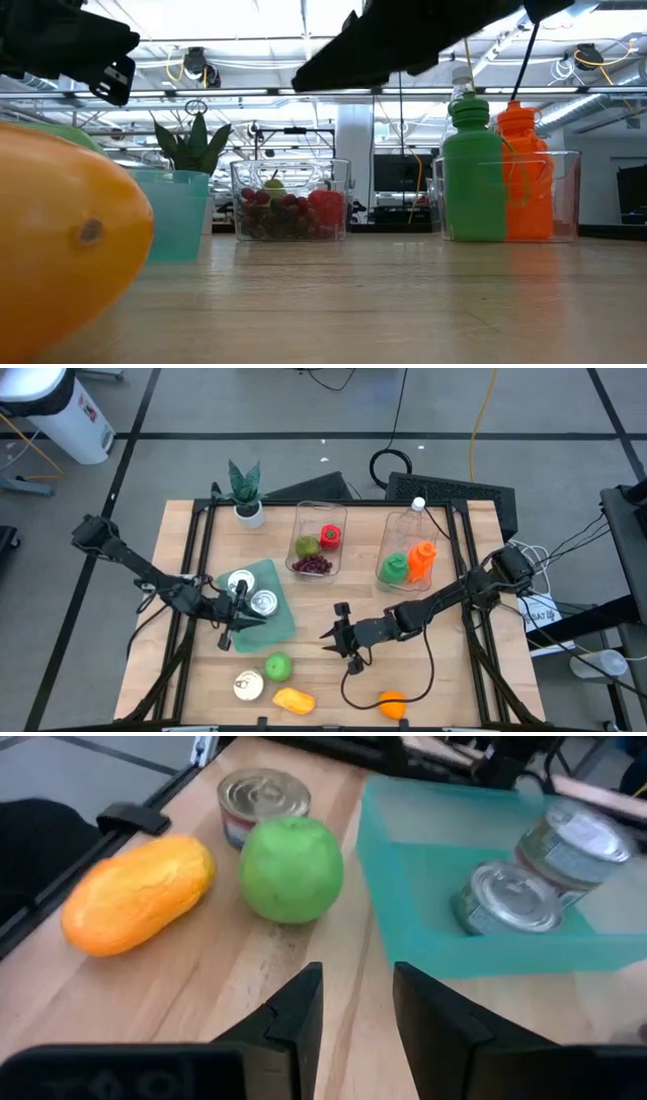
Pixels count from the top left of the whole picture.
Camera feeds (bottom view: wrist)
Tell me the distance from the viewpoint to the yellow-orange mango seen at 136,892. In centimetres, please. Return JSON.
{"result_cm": 20.3}
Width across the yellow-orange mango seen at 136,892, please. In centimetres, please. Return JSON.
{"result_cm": 5.6}
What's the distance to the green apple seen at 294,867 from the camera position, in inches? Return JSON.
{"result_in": 8.8}
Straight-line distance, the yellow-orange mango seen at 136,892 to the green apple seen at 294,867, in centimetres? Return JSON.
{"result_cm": 10.0}
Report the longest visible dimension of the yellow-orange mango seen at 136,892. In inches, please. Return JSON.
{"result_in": 4.2}
